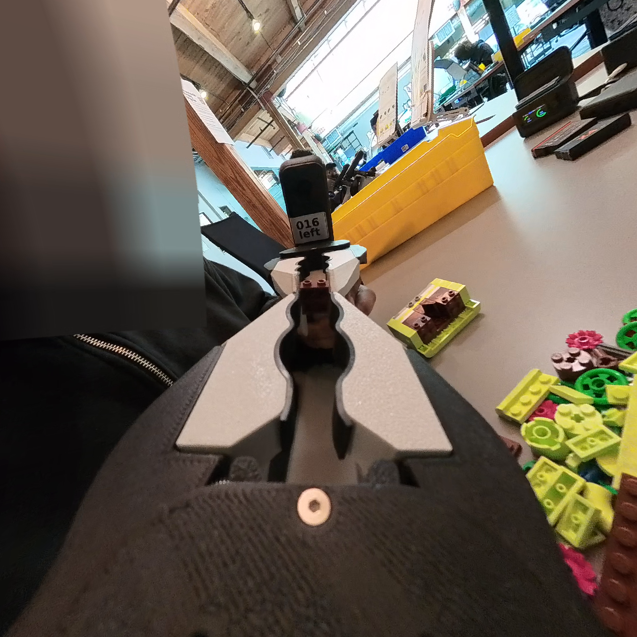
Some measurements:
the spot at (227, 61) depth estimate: 392.9 centimetres
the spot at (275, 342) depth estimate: 9.6 centimetres
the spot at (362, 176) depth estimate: 119.7 centimetres
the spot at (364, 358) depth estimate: 8.9 centimetres
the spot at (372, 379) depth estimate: 8.2 centimetres
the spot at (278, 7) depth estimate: 408.9 centimetres
